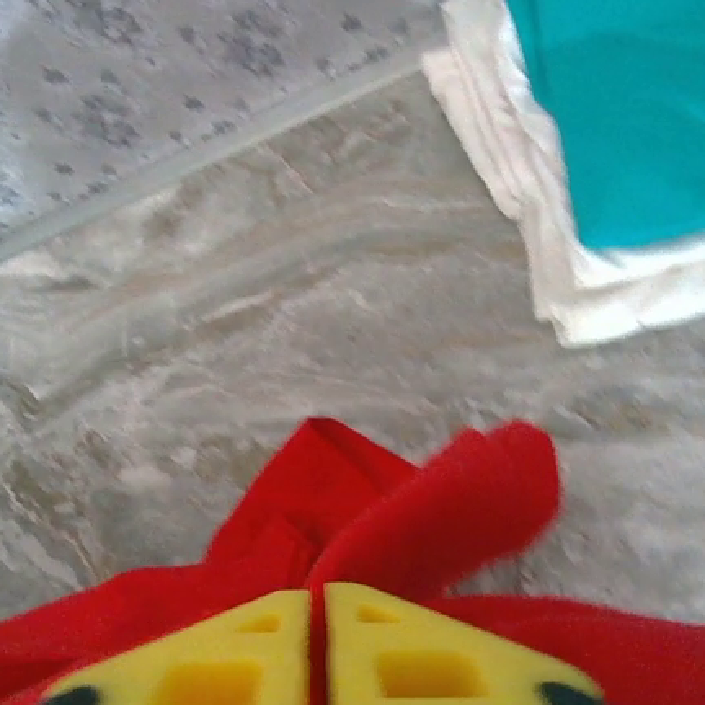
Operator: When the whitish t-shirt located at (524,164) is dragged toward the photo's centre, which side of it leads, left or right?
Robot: Left.
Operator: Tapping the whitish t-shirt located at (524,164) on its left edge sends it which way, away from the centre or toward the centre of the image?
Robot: Away from the centre.
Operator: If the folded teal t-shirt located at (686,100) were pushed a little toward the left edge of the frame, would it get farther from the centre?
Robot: No.
